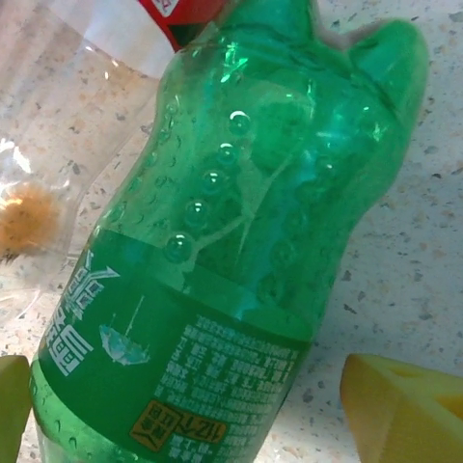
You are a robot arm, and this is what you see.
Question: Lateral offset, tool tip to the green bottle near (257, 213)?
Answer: 1.3 centimetres right.

